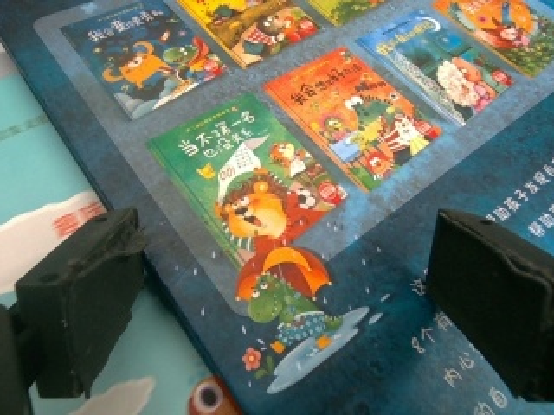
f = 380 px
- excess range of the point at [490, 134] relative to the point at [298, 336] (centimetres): 4
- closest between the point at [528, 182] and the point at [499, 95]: point at [528, 182]
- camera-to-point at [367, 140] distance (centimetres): 12
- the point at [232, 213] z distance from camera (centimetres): 10
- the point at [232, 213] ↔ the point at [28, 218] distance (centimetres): 7
